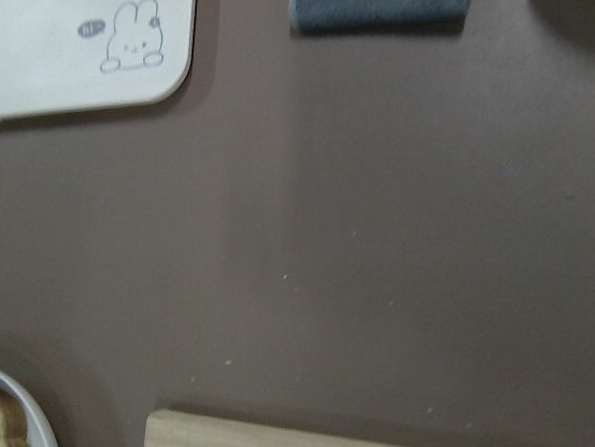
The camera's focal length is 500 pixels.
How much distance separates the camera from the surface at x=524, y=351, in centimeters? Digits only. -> 28.8
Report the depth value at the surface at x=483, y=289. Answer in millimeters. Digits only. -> 301
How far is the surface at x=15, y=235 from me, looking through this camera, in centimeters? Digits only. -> 42.0
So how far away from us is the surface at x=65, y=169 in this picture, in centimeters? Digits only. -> 41.6
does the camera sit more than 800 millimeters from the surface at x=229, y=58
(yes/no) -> no
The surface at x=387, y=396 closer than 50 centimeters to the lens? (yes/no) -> yes
